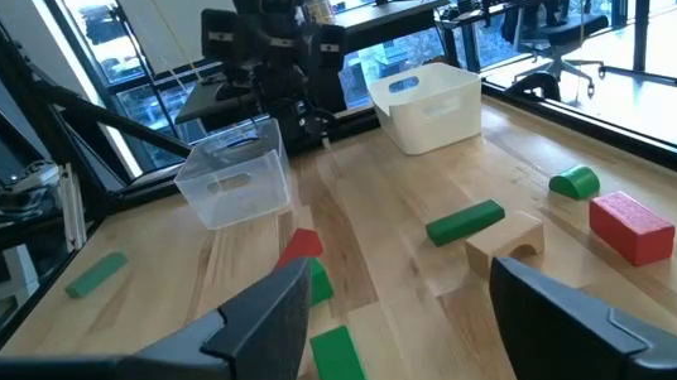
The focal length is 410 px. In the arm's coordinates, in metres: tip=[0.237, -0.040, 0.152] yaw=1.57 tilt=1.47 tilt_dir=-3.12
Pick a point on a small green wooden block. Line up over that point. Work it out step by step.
Small green wooden block: pixel (576, 183)
Where the gripper would land: below the image
Gap right in the image ≈ 0.167 m
Gap up in the image ≈ 0.282 m
Image right, in the arm's axes = (cos(yaw), sin(yaw)) = (cos(1.57), sin(1.57)) = (0.001, 1.000)
Image up, in the arm's axes = (-sin(yaw), cos(yaw)) = (-1.000, 0.001)
Move = gap right × image right + gap up × image up = 0.167 × (0.001, 1.000) + 0.282 × (-1.000, 0.001) = (-0.282, 0.167) m
New position = tip + move = (0.237, -0.040) + (-0.282, 0.167) = (-0.045, 0.127) m
Length of the move = √((-0.282)² + 0.167²) = 0.328 m
Lined up before the move (within 0.02 m)? 0.328 ≥ 0.02, so no
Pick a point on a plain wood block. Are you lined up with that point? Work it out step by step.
Plain wood block: pixel (517, 232)
Where the gripper would land: below the image
Gap right in the image ≈ 0.083 m
Gap up in the image ≈ 0.204 m
Image right, in the arm's axes = (cos(yaw), sin(yaw)) = (cos(1.57), sin(1.57)) = (0.001, 1.000)
Image up, in the arm's axes = (-sin(yaw), cos(yaw)) = (-1.000, 0.001)
Move = gap right × image right + gap up × image up = 0.083 × (0.001, 1.000) + 0.204 × (-1.000, 0.001) = (-0.204, 0.083) m
New position = tip + move = (0.237, -0.040) + (-0.204, 0.083) = (0.033, 0.043) m
Length of the move = √((-0.204)² + 0.083²) = 0.220 m
Lined up (within 0.02 m)? 0.220 ≥ 0.02, so no
